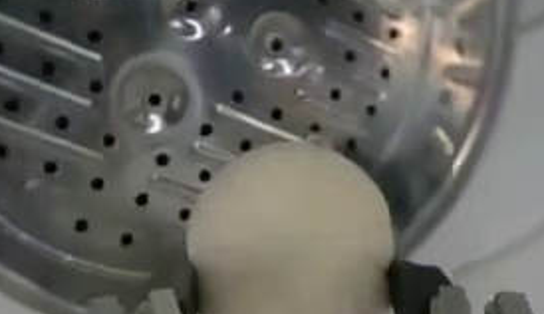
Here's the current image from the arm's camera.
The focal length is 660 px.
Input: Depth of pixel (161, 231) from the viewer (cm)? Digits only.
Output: 35.0
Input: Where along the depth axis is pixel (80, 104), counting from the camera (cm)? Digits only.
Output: 32.6
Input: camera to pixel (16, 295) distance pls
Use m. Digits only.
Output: 0.257
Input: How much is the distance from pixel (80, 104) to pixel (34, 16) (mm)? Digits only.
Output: 47
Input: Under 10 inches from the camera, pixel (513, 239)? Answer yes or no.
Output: No.
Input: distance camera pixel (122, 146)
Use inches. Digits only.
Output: 13.2
